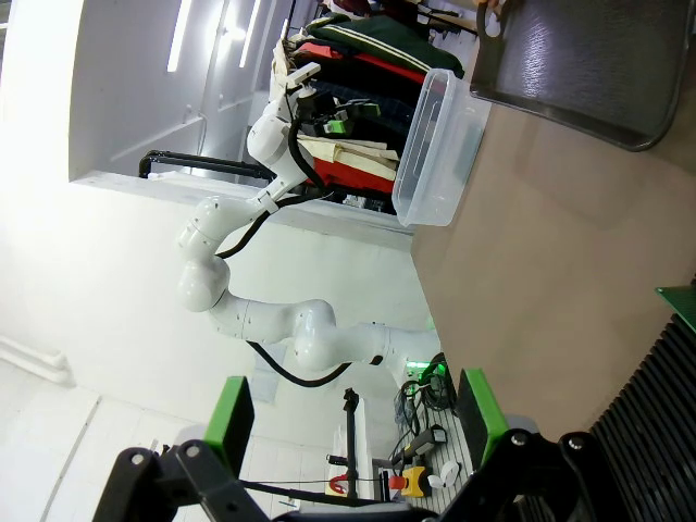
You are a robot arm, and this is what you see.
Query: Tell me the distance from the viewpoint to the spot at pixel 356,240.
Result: Its depth is about 6.8 ft.
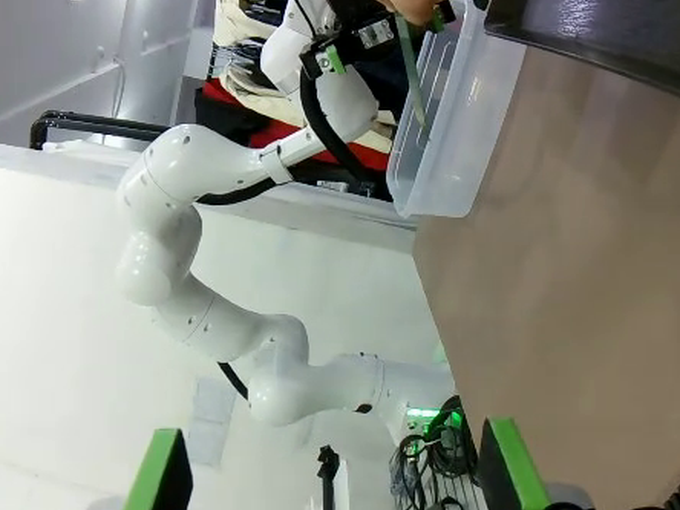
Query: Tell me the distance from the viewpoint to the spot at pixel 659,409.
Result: Its depth is about 1.1 ft.
